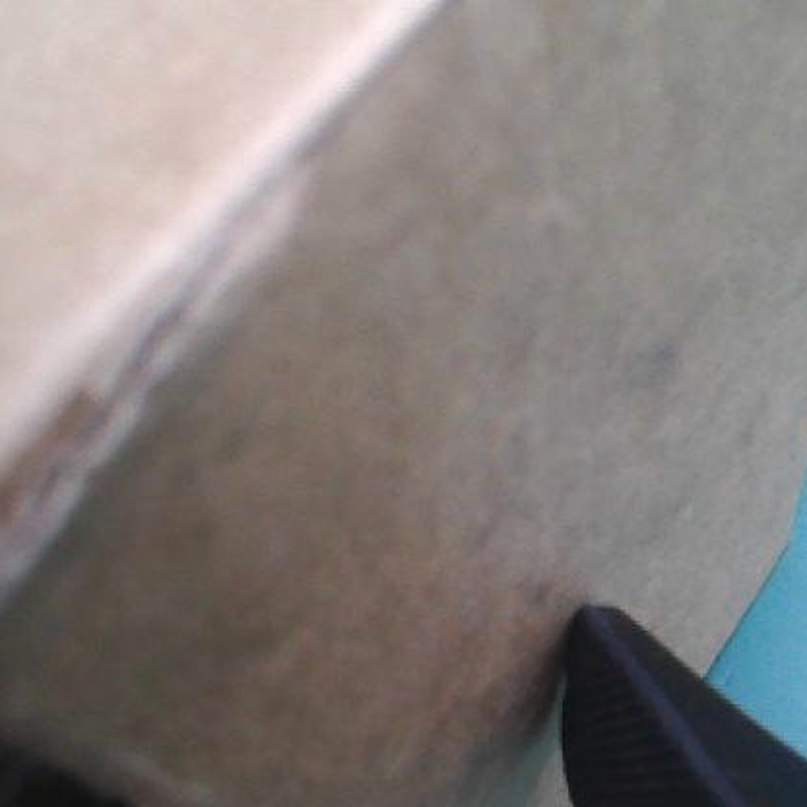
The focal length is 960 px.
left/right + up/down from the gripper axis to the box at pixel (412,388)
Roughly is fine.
right: 0 cm, up: 5 cm

